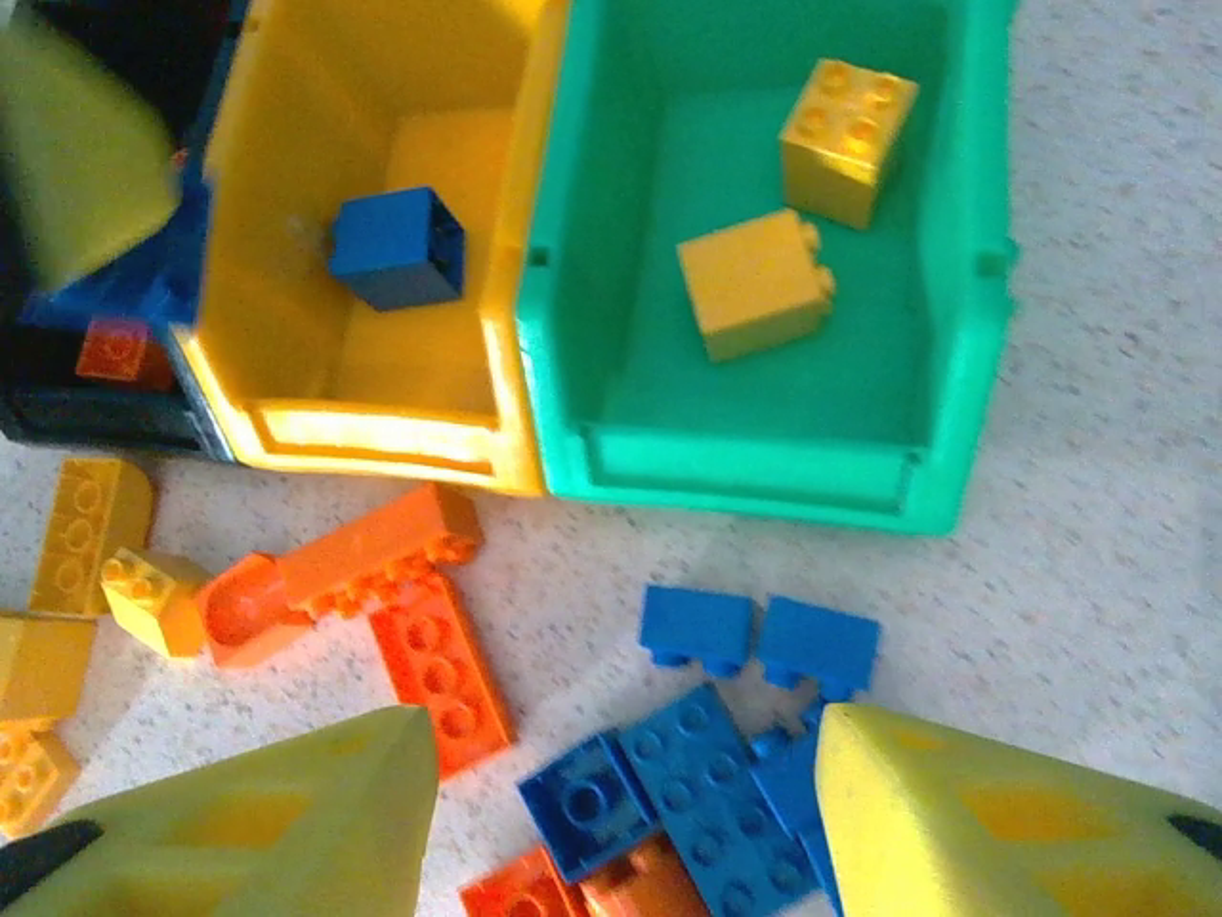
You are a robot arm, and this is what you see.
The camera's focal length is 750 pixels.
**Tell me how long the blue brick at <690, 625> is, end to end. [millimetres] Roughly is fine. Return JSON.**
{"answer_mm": 31}

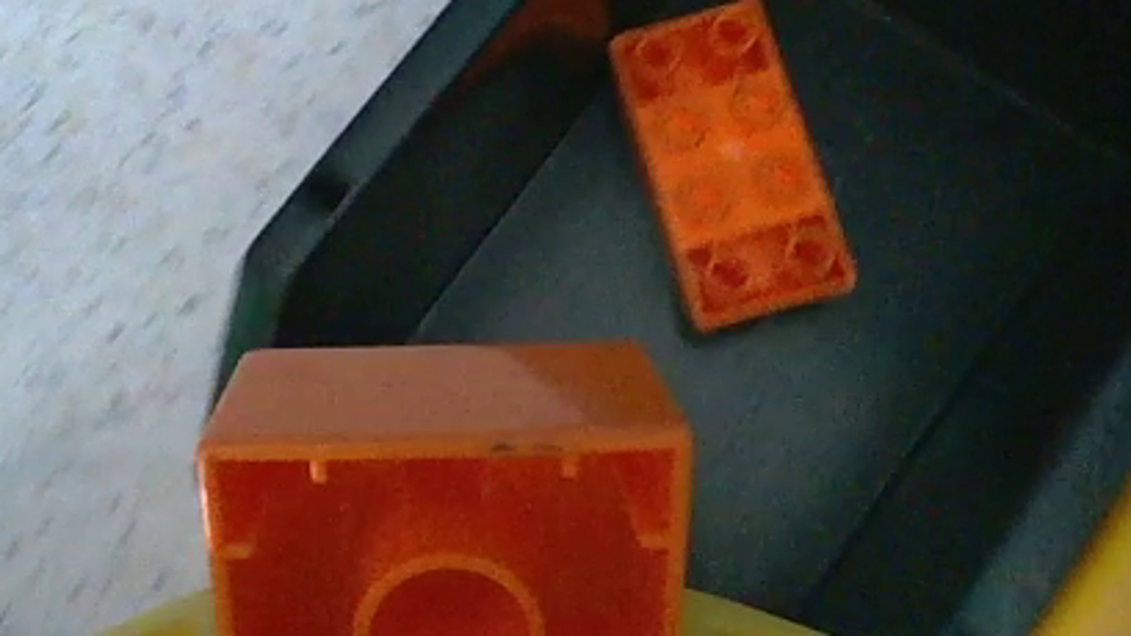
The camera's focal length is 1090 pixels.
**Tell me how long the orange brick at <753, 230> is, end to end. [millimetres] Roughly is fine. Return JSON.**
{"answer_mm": 64}

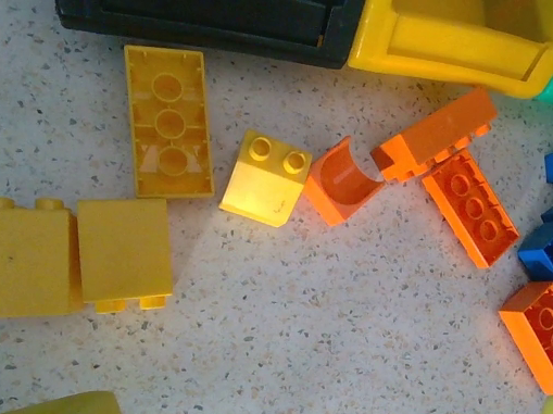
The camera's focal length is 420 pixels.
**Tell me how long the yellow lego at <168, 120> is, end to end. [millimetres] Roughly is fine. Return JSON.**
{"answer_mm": 63}

